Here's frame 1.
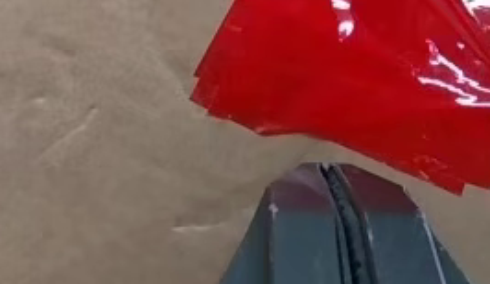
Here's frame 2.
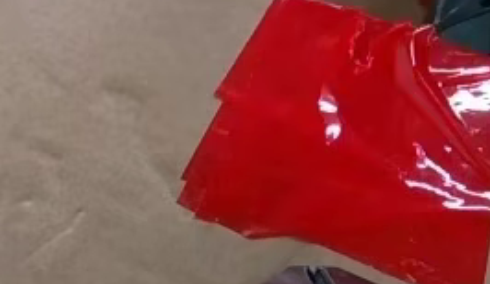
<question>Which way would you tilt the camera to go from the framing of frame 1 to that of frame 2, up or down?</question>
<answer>Up.</answer>
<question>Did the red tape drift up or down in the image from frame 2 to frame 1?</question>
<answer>Up.</answer>
